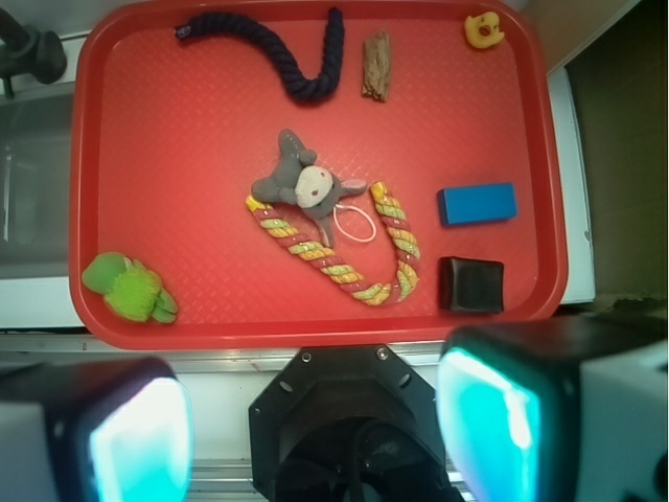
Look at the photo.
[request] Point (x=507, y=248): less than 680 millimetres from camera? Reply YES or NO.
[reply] YES
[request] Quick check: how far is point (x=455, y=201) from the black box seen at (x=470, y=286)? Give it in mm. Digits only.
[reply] 77
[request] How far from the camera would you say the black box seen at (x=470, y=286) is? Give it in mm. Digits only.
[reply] 294
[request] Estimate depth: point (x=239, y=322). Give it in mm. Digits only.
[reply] 305
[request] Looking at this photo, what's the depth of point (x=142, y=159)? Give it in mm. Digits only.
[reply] 313
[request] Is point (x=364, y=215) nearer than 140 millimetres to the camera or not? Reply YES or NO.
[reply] NO
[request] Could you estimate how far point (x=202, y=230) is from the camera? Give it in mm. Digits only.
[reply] 310
